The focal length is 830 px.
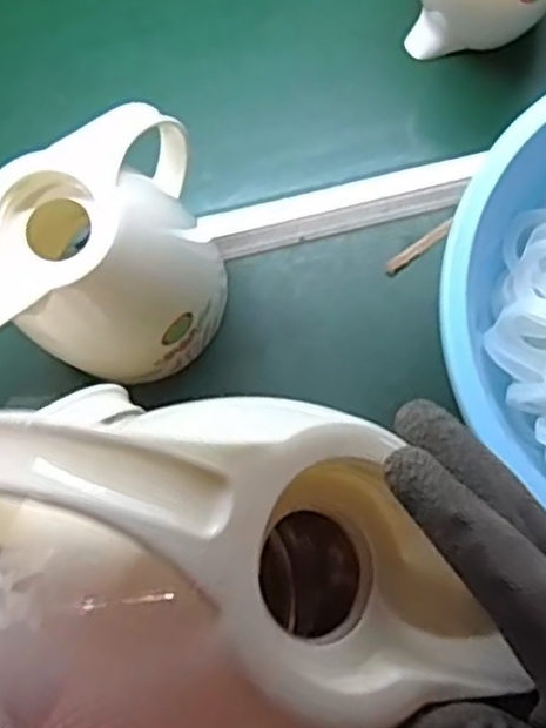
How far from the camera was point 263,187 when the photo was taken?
2.344 feet

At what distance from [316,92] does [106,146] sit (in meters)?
0.273

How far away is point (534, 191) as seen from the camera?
599mm

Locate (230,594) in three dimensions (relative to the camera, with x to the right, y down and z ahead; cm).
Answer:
(-1.0, 6.0, 22.9)

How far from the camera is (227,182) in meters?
0.715

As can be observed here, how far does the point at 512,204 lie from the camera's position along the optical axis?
0.593 m

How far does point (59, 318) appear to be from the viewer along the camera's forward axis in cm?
53.9

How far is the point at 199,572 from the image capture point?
229 millimetres

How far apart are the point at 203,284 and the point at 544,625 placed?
0.425 metres

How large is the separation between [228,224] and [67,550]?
0.429 m

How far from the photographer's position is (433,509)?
24.2cm

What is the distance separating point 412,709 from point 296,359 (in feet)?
1.482

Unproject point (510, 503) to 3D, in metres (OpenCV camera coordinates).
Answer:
(0.076, 0.044, 0.260)

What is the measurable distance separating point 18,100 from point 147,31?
132 millimetres

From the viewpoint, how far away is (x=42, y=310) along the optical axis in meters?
0.524

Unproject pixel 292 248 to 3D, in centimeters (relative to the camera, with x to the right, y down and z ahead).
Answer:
(1.9, -9.9, 69.8)

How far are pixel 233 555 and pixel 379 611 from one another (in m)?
0.069

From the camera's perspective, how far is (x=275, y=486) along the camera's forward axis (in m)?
0.240
